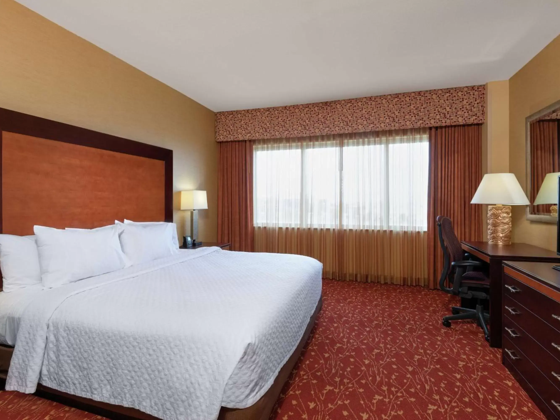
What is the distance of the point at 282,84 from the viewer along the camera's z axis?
3.89 metres

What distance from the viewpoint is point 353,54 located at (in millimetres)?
3088

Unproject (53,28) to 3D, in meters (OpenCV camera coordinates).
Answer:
(-1.98, -1.59, 2.57)

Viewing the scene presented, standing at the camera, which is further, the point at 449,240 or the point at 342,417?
the point at 449,240

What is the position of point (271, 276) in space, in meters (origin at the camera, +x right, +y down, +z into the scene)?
(-0.07, 0.54, 2.39)

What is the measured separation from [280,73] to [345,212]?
2.31m

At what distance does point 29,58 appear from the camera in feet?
7.81

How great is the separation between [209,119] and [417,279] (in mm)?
4252

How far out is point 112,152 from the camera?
3058 mm

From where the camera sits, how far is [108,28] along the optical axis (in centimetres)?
265

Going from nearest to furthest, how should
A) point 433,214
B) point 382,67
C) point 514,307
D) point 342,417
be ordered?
point 342,417, point 514,307, point 382,67, point 433,214

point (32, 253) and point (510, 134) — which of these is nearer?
point (32, 253)

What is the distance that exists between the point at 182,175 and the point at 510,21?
4.04m

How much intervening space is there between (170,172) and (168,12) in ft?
6.46

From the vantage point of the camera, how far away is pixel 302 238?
4939 millimetres

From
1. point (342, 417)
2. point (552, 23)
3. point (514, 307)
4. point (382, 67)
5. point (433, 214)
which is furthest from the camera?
point (433, 214)

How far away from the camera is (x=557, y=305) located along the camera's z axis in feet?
5.34

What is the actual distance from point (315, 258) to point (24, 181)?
3872 millimetres

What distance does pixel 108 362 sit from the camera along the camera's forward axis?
62.2 inches

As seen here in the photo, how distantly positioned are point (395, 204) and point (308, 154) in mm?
1612

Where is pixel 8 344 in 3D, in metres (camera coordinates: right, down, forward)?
(-1.75, 0.87, 1.89)

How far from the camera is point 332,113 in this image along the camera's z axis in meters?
4.54
